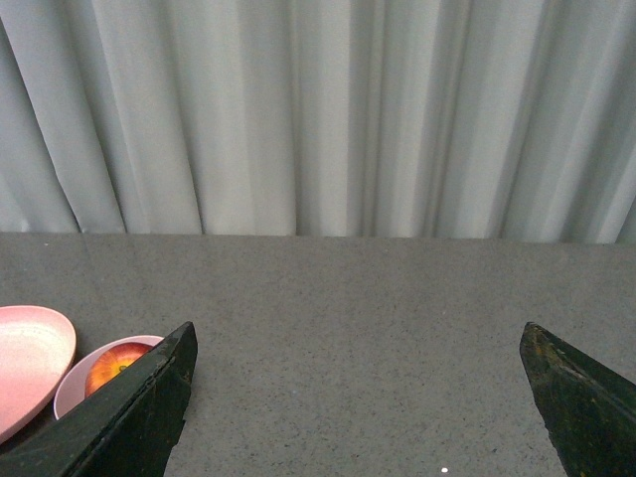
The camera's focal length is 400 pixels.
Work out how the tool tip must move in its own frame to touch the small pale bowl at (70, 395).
left: 0.253 m; down: 0.253 m; forward: 0.183 m
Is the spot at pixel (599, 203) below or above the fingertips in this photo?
above
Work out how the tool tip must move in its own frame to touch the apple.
left: 0.203 m; down: 0.222 m; forward: 0.205 m
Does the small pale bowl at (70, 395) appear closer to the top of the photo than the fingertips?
no
